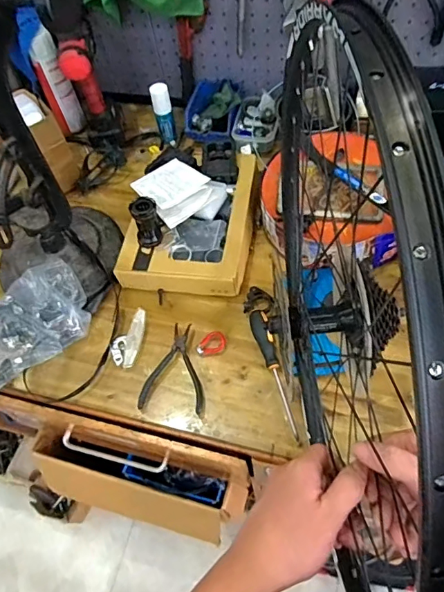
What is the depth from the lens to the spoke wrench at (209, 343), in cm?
79.2
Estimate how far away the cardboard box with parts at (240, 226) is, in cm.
89.1
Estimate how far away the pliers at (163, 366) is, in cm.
77.3
